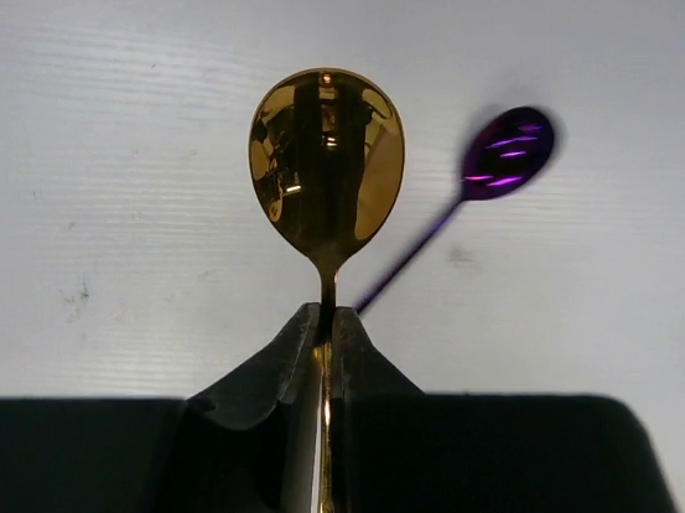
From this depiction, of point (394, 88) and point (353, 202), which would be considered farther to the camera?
point (394, 88)

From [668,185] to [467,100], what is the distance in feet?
0.423

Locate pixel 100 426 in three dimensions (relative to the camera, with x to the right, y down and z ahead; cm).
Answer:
(-1.7, 1.2, 3.3)

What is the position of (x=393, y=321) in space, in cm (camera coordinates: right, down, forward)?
(2.8, 3.5, 26.2)

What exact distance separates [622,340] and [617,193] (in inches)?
3.51

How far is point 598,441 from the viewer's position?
0.103 feet

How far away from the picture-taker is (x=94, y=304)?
9.33 inches

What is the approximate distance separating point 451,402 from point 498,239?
0.786 ft

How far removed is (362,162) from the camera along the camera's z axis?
0.365 feet

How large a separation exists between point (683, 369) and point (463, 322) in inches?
6.04

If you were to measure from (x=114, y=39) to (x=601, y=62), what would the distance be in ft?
0.773

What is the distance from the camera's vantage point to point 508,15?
23.4 cm

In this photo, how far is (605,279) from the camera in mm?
275

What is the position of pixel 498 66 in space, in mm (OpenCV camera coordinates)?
(77, -94, 239)

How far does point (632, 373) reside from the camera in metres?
0.293

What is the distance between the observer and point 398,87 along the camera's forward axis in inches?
9.22

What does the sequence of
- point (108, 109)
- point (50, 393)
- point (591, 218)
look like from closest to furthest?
point (108, 109) → point (50, 393) → point (591, 218)

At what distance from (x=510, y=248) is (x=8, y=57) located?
255 millimetres

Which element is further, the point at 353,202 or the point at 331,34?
the point at 331,34

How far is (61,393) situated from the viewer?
245 millimetres

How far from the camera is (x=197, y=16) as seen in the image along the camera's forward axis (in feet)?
0.705

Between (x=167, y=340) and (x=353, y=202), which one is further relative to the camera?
(x=167, y=340)

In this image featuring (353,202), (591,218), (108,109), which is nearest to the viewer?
(353,202)
